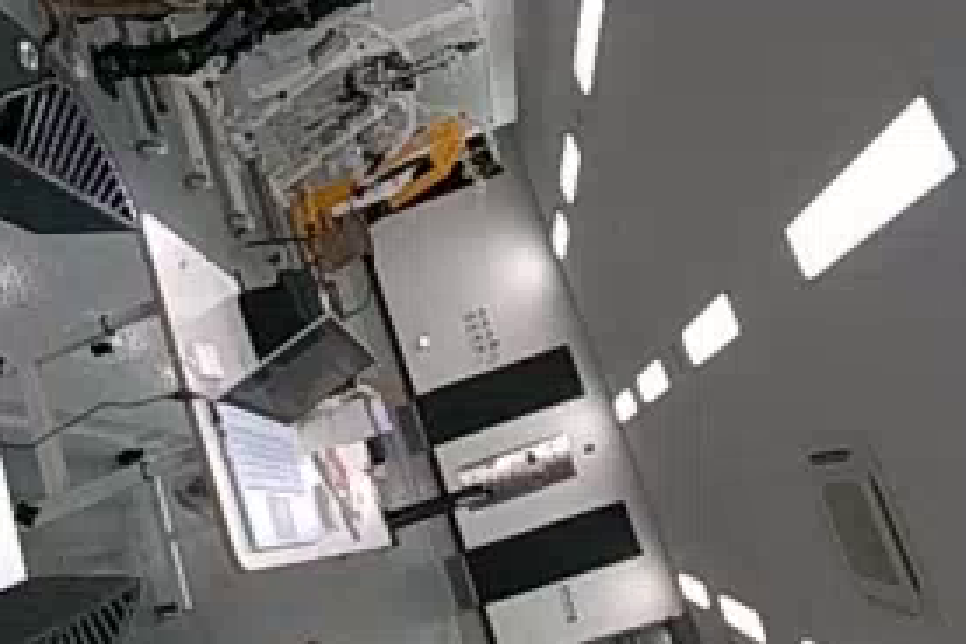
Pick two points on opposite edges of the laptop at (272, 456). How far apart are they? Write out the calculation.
Physical size ≈ 33.5 cm
Edges: (251, 531), (312, 323)
Size in pixels = √((312 - 251)² + (531 - 323)²) = 217 px
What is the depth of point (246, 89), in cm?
526.0
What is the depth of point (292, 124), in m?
5.391
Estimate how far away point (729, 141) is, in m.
3.986
